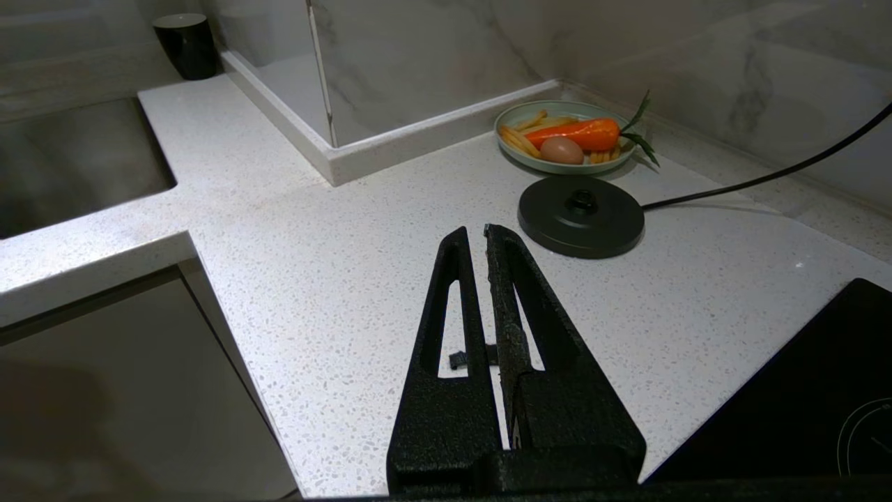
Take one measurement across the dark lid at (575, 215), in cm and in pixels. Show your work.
True size ≈ 13.8 cm
Edge pixels: (519, 206), (643, 227)
Size in pixels = √((643 - 519)² + (227 - 206)²) = 126 px
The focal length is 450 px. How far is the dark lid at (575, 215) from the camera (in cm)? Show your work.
Distance = focal length × true size / size in pixels = 450 × 13.8 / 126 = 49.3 cm
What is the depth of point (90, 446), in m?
0.626
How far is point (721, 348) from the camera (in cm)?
38.9
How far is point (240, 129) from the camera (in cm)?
71.1
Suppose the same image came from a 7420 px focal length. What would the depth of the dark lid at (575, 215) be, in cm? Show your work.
Distance = focal length × true size / size in pixels = 7420 × 13.8 / 126 = 812.7 cm
